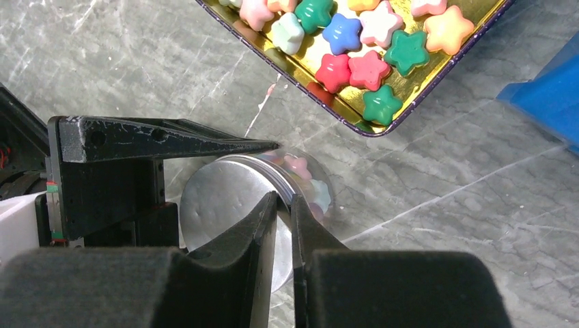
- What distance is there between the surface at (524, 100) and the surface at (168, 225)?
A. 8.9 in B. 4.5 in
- A.
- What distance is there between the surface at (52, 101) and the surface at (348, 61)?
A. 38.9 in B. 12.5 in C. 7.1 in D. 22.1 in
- B.
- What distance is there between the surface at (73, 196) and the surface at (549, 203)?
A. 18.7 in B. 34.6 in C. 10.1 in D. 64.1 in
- C.
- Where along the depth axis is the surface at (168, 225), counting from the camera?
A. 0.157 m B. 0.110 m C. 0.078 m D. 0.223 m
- D.
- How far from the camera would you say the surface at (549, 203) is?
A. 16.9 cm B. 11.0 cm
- A.
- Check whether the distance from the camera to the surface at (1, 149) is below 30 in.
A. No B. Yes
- B.
